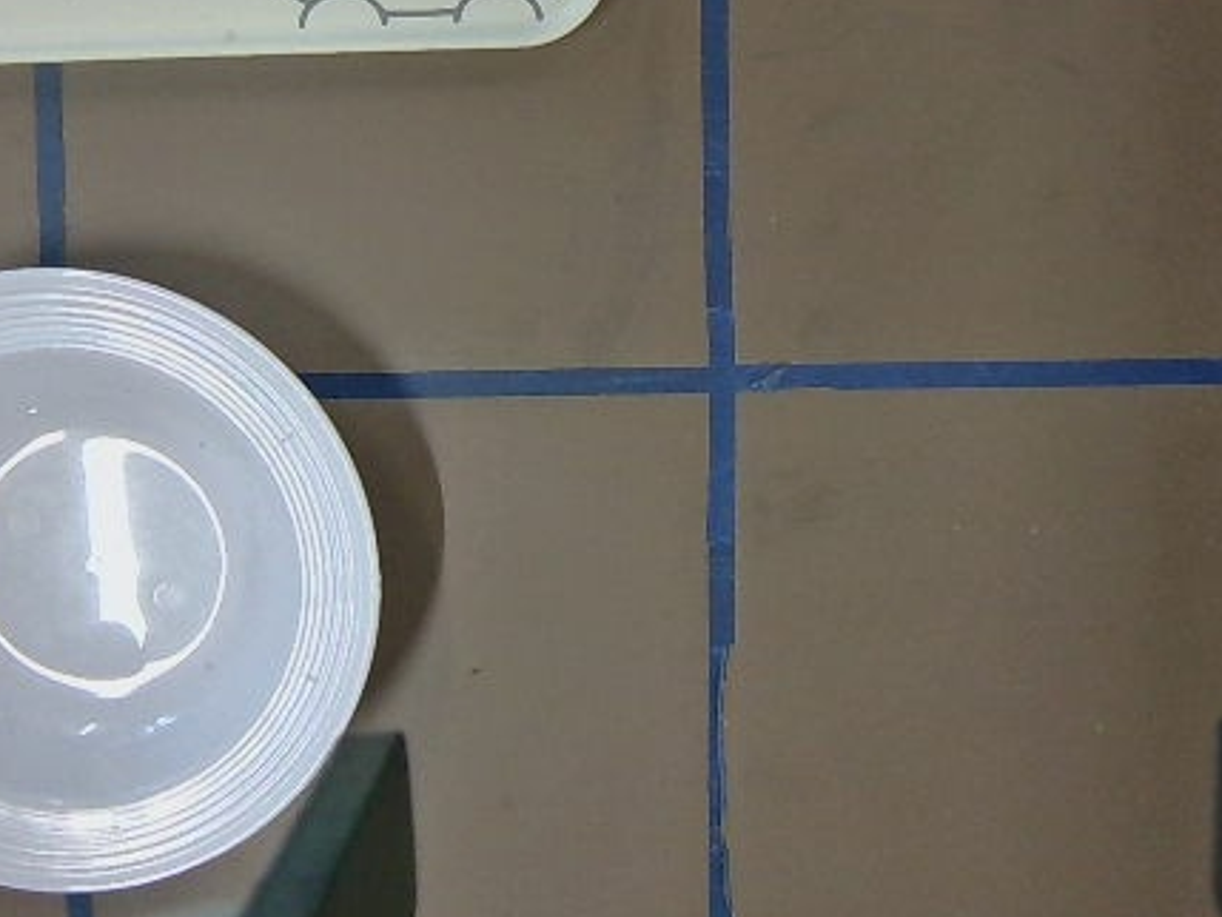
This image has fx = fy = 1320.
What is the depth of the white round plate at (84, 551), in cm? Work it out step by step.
Physical size ≈ 22.2 cm
Edges: (84, 271), (84, 889)
Size in the image = 889 - 271 = 618 px
Distance = focal length × physical size / size in the image = 1320 × 22.2 / 618 = 47.4 cm
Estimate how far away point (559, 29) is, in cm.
48.5
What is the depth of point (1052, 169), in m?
0.495
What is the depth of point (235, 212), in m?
0.489
